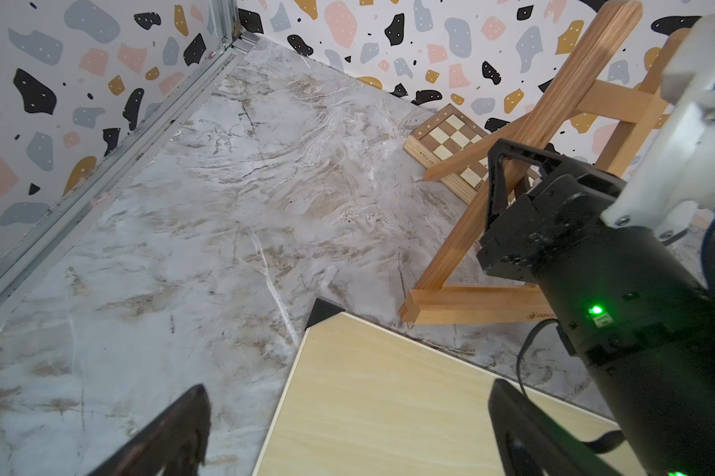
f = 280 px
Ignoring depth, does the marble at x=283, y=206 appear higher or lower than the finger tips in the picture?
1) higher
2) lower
1
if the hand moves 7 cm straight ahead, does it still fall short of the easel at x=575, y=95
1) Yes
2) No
1
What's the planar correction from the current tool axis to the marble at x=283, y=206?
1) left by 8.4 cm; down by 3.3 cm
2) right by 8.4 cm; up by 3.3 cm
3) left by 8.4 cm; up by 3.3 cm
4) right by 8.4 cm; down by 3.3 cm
1
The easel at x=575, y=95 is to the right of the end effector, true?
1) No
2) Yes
2
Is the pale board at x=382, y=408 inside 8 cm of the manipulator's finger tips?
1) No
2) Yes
1
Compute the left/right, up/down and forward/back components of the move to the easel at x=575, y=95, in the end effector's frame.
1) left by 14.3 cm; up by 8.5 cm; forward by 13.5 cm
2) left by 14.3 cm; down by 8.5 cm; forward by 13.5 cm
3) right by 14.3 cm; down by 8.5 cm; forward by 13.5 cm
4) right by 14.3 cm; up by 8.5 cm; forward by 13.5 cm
4
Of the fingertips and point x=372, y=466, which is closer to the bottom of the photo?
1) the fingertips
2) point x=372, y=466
2
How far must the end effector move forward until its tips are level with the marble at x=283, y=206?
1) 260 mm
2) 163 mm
1
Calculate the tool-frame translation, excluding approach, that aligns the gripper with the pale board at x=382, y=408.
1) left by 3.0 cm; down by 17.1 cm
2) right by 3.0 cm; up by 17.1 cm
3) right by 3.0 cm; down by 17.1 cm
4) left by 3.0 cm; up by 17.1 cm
3
